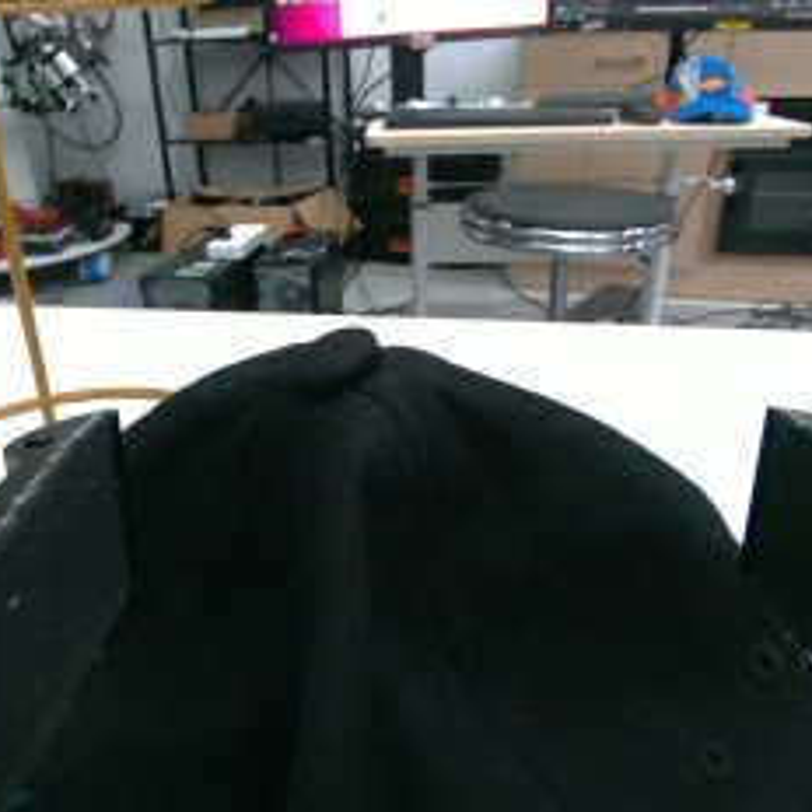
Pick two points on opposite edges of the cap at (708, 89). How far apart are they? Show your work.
Physical size ≈ 13.3 cm
Edges: (670, 89), (743, 89)
Size in pixels = 743 − 670 = 73 px
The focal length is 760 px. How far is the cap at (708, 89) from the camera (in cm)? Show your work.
Depth = focal length × physical size / size in pixels = 760 × 13.3 / 73 = 138.5 cm
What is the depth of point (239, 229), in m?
1.919
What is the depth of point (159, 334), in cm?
48.0
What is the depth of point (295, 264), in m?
1.820
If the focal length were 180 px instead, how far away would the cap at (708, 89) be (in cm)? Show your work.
Depth = focal length × physical size / size in pixels = 180 × 13.3 / 73 = 32.8 cm
